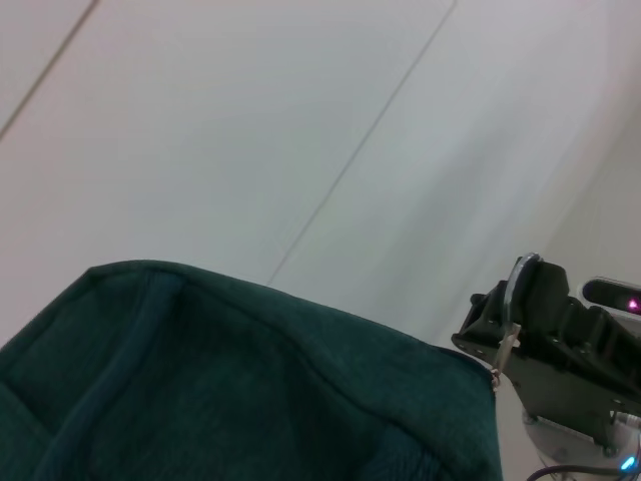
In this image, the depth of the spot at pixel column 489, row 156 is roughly 1020 millimetres.
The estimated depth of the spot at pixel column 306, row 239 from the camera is 729 millimetres.
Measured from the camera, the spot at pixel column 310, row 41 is 574 millimetres away.
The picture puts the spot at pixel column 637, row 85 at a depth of 1513 millimetres.
